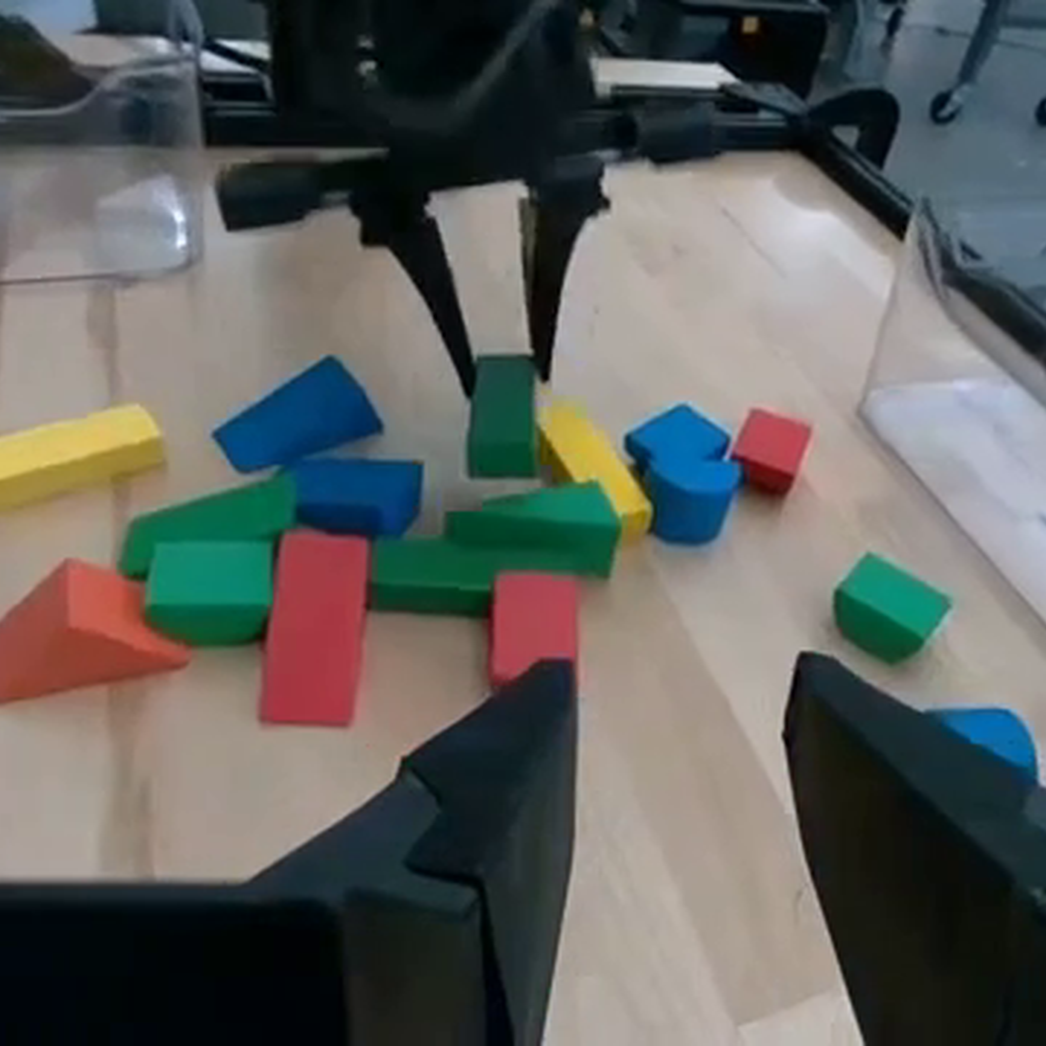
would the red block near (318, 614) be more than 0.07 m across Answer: No.
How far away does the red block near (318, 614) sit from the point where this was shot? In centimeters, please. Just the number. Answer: 31.4
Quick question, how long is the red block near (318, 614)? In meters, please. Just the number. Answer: 0.064
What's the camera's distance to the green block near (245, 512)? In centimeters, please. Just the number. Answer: 33.7
